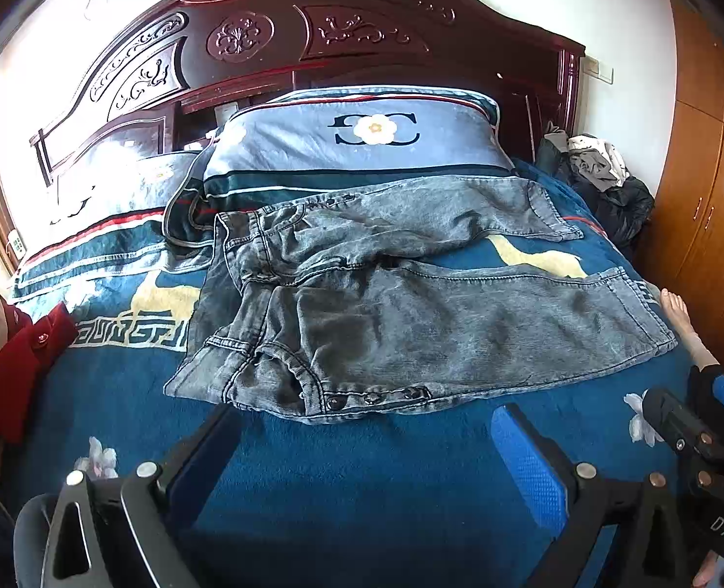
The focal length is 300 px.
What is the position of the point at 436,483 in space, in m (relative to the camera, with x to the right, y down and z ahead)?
(0.058, 0.144, 0.192)

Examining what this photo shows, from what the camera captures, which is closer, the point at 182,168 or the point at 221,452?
the point at 221,452

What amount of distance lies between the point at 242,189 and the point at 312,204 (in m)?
0.14

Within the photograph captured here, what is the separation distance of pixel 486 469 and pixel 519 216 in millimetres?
424

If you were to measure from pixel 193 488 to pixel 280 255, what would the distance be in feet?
1.25

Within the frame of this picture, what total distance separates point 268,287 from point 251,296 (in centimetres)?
3.0

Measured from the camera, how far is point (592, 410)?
219 millimetres

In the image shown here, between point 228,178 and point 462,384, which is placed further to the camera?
point 228,178

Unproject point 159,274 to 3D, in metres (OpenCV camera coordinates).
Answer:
(-0.346, -0.041, 0.432)

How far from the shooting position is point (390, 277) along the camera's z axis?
1.228 feet

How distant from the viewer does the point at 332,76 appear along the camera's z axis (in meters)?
0.64

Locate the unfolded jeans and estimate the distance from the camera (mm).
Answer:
(419, 304), 341 mm

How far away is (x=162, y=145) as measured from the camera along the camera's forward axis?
66.8 cm

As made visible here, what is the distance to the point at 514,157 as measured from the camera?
642 mm

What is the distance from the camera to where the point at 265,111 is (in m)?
0.57

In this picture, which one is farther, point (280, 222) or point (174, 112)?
point (174, 112)

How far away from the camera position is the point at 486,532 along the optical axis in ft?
0.51

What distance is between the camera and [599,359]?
26.0 cm
